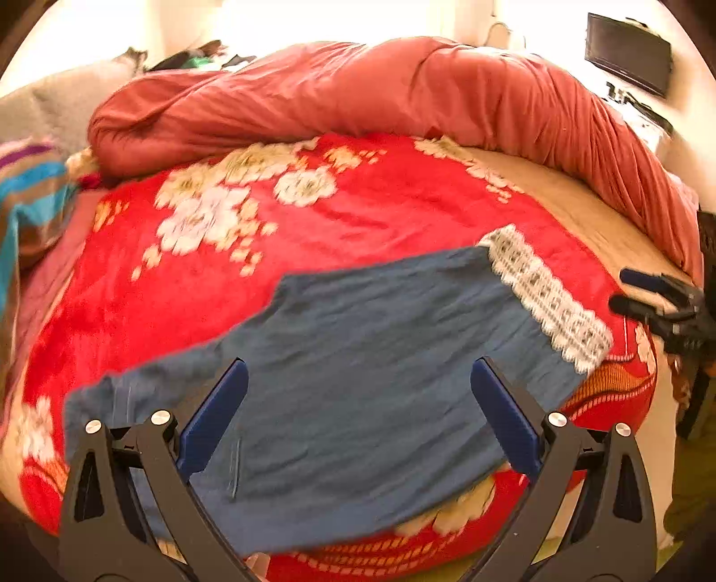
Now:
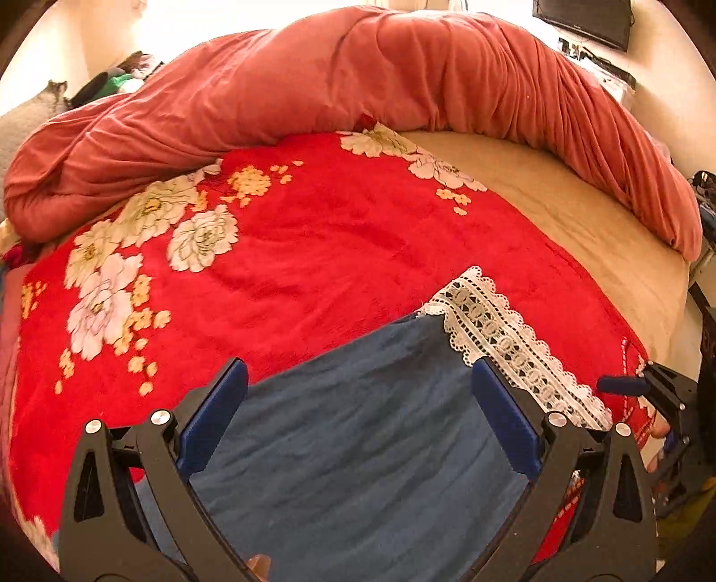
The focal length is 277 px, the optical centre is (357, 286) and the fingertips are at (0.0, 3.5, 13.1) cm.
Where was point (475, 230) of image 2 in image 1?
[513, 212]
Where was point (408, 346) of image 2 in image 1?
[465, 259]
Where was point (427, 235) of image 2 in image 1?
[478, 210]
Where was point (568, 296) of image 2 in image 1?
[581, 265]
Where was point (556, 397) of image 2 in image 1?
[567, 313]
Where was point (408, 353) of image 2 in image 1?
[465, 263]
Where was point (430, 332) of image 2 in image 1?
[479, 256]
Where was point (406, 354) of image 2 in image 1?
[464, 263]
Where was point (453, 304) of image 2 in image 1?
[495, 244]
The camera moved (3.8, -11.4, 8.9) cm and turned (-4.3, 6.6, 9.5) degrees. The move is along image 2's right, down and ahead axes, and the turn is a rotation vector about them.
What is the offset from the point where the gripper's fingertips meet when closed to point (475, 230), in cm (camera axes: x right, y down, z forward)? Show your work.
In image 1: (513, 212)
Lens distortion: too large to triangulate
Depth ≈ 29.9 cm
Right of the camera ≈ 13.9 cm
Down from the camera ≈ -6.6 cm
Offset = (right, down, depth) − fingertips = (13.9, -6.6, 29.9) − (0.0, 3.5, 13.1) = (13.9, -10.1, 16.8) cm
Between the fingers? no
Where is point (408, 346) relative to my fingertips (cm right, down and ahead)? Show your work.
In image 1: (465, 259)
Lens distortion: small
With the camera's turn undone = (465, 259) rotated by (4.3, -6.6, -9.5) degrees = (423, 225)
Shift in y = 225 − 346 = -121 px
Pixels from centre = 225 − 286 = -61 px
Depth = (focal length × move down − pixels from centre × move ahead) ÷ shift = (277 × (-11.4) − (-61) × 8.9) ÷ (-121) = (-3157.8 − (-542.9)) ÷ (-121) = -2614.9 ÷ (-121) = 21.6 cm
Right of the camera = (x − centre x) × depth ÷ focal length = (408 − 357) × 21.6 ÷ 277 = 4.0 cm
Down from the camera = (y − centre y) × depth ÷ focal length = (346 − 286) × 21.6 ÷ 277 = 4.7 cm
Offset = (right, down, depth) − fingertips = (4.0, 4.7, 21.6) − (0.0, 3.5, 13.1) = (4.0, 1.2, 8.5) cm
Between the fingers? no
